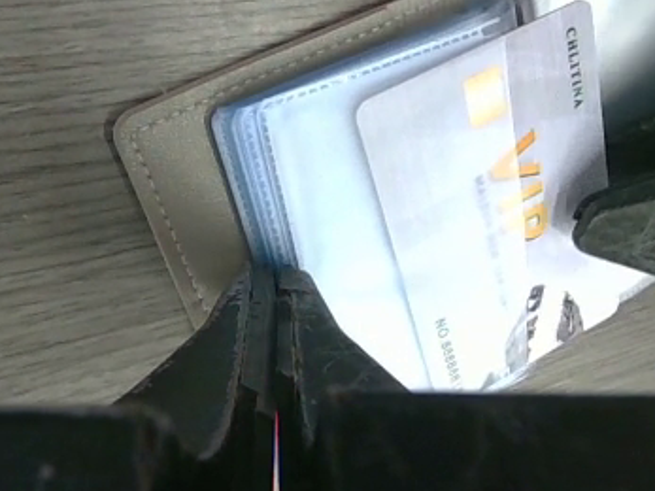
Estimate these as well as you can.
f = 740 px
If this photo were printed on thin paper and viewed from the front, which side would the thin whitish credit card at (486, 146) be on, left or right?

right

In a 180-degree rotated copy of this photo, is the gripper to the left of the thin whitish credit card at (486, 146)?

no

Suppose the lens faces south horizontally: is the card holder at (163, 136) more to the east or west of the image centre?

east

